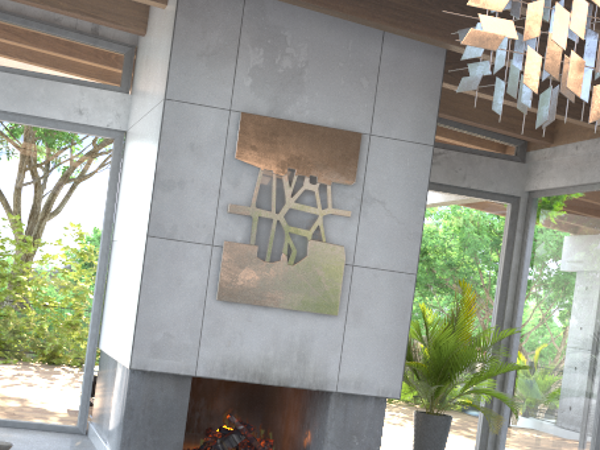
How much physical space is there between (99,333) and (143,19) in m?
2.72

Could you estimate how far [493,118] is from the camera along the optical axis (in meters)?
10.7

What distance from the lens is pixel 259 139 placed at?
842 cm

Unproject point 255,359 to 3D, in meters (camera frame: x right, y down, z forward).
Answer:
(-0.32, 0.97, 8.41)

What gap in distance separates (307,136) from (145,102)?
151cm

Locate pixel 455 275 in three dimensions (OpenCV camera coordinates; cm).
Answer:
(148, 48, 1116)

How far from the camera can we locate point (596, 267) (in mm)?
9878

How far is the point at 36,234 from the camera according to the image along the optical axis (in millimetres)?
10121

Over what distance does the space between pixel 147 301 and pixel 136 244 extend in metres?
0.62

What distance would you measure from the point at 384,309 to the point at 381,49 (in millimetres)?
1912

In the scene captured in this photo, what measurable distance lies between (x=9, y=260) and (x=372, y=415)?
3.49m

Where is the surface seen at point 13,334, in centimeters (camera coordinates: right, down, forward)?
(-247, 95, 1004)

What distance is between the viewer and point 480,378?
9.93m

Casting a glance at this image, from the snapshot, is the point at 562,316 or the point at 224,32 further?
the point at 562,316

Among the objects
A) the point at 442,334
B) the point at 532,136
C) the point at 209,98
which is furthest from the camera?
the point at 532,136

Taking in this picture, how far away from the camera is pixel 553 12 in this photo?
126 inches

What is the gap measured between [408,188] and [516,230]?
285 centimetres

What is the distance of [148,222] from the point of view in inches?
324

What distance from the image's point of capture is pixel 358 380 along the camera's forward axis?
28.2ft

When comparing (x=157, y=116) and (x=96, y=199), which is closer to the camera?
(x=157, y=116)

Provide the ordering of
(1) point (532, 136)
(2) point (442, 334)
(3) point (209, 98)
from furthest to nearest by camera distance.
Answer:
(1) point (532, 136) > (2) point (442, 334) > (3) point (209, 98)

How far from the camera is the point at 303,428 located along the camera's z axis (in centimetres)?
922
